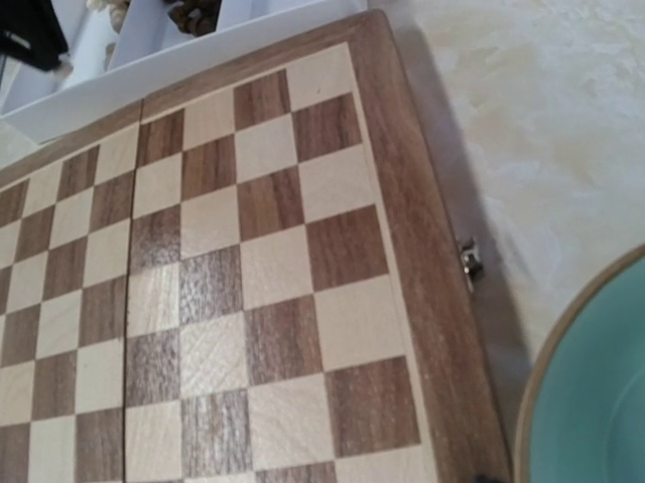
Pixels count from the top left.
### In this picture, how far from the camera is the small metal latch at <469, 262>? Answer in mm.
187 mm

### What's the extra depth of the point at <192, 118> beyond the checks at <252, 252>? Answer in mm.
49 mm

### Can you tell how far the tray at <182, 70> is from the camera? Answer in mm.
289 mm

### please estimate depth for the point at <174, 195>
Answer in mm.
241 mm

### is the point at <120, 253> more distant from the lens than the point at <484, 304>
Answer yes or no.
yes

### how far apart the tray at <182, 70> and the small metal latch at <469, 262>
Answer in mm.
201 mm

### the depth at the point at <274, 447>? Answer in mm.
173 mm

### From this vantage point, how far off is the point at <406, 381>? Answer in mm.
168 mm

